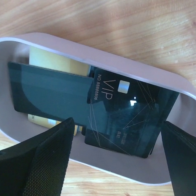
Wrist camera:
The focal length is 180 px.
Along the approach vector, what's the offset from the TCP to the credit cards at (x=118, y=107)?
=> The credit cards at (x=118, y=107): 0.7 inches.
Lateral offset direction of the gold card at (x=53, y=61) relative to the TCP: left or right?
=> Left for the gold card at (x=53, y=61).
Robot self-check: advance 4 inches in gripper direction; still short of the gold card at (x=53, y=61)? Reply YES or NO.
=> NO
